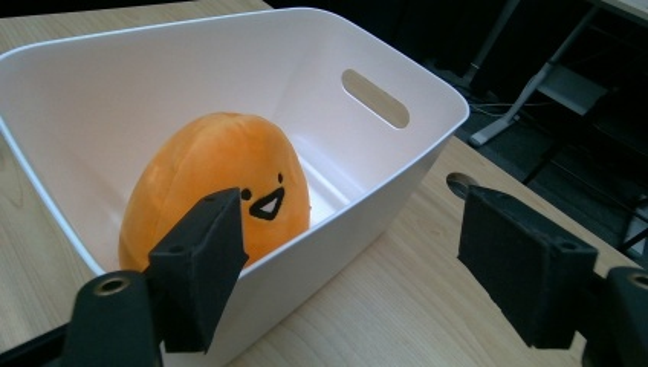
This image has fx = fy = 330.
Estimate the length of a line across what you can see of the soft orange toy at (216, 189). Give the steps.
Actual size ~ 9.7 cm
Endpoints: (132, 193), (306, 186)
Size in pixels = sqrt((306 - 132)**2 + (193 - 186)**2) = 174 px
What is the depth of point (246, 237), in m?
0.170
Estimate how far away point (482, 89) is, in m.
1.917
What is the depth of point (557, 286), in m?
0.067
